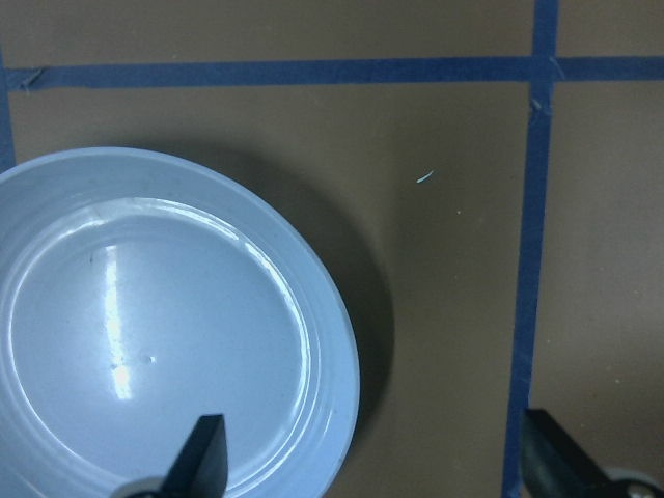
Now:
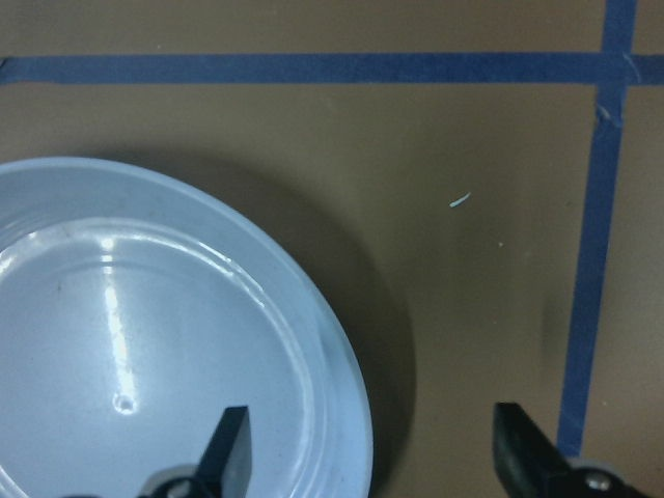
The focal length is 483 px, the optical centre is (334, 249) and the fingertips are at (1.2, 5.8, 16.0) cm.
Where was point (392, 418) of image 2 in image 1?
[375, 358]
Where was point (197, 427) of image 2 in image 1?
[212, 374]
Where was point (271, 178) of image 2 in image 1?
[271, 162]
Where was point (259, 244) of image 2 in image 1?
[264, 215]
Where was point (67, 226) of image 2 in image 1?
[99, 207]
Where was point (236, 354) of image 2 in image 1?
[244, 310]
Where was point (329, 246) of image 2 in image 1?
[320, 216]
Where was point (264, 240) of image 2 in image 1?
[267, 209]
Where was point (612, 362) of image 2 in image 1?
[553, 307]
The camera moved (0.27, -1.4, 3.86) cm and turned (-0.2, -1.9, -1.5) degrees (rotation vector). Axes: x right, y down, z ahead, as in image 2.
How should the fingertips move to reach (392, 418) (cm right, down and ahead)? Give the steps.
Match in image 1: (375, 358)
Lens distortion: small
With the camera's turn undone = (375, 358) rotated by (0.2, 1.9, 1.5) degrees = (388, 358)
Parallax in y = 358 - 418 = -60 px
Pixels from centre = 358 - 249 = 109 px
Depth = (focal length · move down - pixels from centre · move ahead) / parallax = (483 · (-1.4) - 109 · 3.86) / (-60) = (-676.2 - 420.74) / (-60) = -1096.94 / (-60) = 18.3 cm
Right of the camera = (x - centre x) · depth / focal length = (392 - 334) · 18.3 / 483 = 2.2 cm
Down from the camera = (y - centre y) · depth / focal length = (418 - 249) · 18.3 / 483 = 6.4 cm
From the fingertips = (right, down, depth) - fingertips = (2.2, 6.4, 18.3) - (1.2, 5.8, 16.0) = (1.0, 0.6, 2.3) cm
Between the fingers? no
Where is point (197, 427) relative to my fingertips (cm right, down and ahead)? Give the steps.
Match in image 1: (212, 374)
Lens distortion: small
With the camera's turn undone = (212, 374) rotated by (0.2, 1.9, 1.5) degrees = (226, 368)
Parallax in y = 368 - 427 = -59 px
Pixels from centre = 368 - 249 = 119 px
Depth = (focal length · move down - pixels from centre · move ahead) / parallax = (483 · (-1.4) - 119 · 3.86) / (-59) = (-676.2 - 459.34) / (-59) = -1135.54 / (-59) = 19.2 cm
Right of the camera = (x - centre x) · depth / focal length = (197 - 334) · 19.2 / 483 = -5.4 cm
Down from the camera = (y - centre y) · depth / focal length = (427 - 249) · 19.2 / 483 = 7.1 cm
From the fingertips = (right, down, depth) - fingertips = (-5.4, 7.1, 19.2) - (1.2, 5.8, 16.0) = (-6.6, 1.3, 3.2) cm
Between the fingers? no
